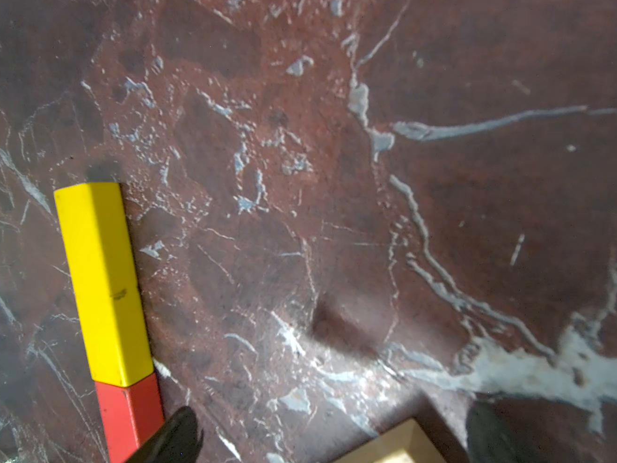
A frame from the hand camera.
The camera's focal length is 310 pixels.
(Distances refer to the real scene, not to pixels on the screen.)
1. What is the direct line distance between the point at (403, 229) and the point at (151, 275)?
About 12.4 cm
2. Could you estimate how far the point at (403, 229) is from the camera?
About 9.6 cm
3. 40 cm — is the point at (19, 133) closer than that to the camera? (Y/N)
Y
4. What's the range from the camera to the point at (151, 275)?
About 15.8 cm
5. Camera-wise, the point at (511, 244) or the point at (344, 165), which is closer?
The point at (511, 244)
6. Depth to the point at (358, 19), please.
About 9.5 cm
